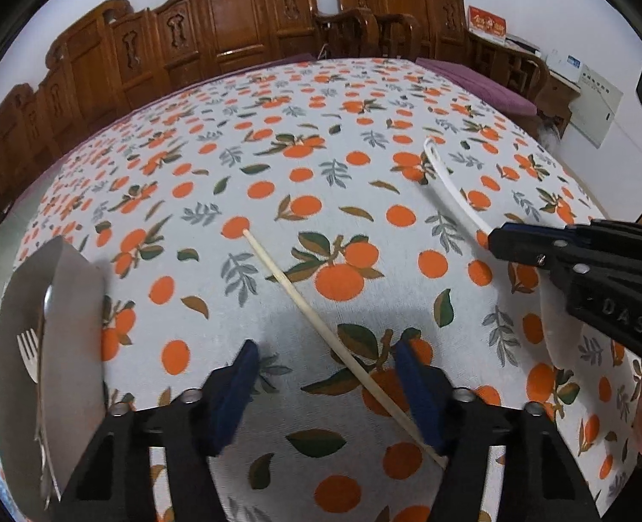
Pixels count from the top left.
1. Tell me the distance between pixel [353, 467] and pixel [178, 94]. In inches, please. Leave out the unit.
46.3
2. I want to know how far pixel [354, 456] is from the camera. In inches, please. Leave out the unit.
3.8
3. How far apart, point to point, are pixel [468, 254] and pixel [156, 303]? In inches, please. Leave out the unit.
8.2
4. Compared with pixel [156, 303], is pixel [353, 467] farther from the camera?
no
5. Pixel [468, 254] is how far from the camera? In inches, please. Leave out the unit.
6.2
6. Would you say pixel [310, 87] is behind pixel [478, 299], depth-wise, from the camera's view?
yes
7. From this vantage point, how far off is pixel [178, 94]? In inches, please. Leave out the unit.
30.5
